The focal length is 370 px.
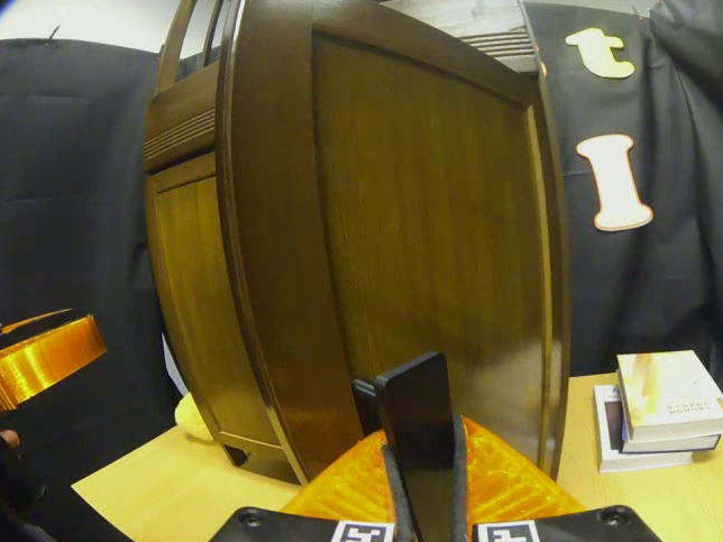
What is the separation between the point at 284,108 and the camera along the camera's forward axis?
0.454 feet

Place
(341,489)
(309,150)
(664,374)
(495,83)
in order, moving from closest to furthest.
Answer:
(341,489), (309,150), (495,83), (664,374)

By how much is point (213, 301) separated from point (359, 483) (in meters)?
0.407

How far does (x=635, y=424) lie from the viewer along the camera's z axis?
376mm

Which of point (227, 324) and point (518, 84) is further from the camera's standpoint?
point (227, 324)

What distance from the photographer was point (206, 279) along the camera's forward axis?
44.8 centimetres

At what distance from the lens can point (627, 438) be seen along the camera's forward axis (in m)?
0.395

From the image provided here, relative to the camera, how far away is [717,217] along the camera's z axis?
0.584m

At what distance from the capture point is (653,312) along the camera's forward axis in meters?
0.812

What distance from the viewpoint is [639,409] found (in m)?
0.405

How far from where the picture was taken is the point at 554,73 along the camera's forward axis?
0.849 metres

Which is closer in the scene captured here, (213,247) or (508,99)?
(508,99)

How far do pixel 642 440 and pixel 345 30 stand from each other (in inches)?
25.74

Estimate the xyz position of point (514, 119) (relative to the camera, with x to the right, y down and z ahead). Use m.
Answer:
(0.122, -0.146, 0.257)

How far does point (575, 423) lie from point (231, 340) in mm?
644

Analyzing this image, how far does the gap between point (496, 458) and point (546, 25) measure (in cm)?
138.7

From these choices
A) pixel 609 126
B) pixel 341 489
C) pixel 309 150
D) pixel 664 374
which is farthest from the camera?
pixel 609 126

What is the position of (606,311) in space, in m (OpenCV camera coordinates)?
(0.719, 0.140, 0.883)

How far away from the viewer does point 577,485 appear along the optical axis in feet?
1.305

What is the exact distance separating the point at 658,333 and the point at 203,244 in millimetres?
1183

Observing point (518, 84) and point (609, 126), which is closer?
point (518, 84)

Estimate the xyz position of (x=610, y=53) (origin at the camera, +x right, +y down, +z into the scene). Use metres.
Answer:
(0.768, -0.839, 0.769)

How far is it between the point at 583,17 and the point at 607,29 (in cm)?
10.4
